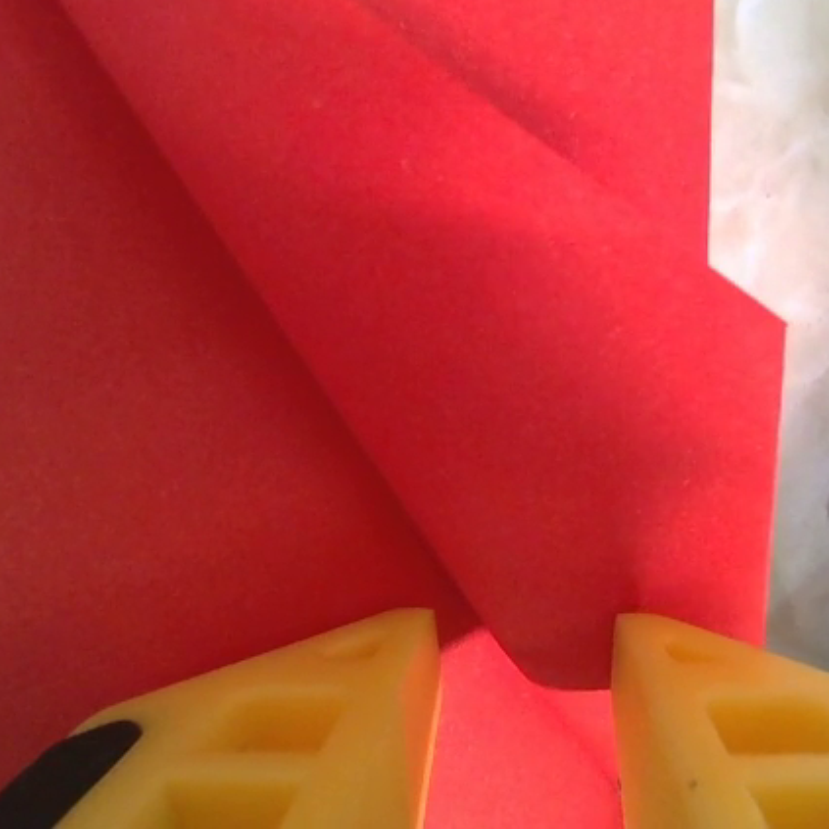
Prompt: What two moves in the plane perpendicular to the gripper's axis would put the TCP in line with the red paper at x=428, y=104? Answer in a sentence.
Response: Aligning the claw with the red paper at x=428, y=104 in gripper coordinates takes 10 millimetres left and 62 millimetres up.

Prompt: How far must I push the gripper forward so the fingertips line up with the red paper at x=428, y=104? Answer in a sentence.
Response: Along where the gripper points, the separation between its tips and the red paper at x=428, y=104 is 8 millimetres.

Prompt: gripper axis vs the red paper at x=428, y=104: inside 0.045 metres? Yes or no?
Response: No.

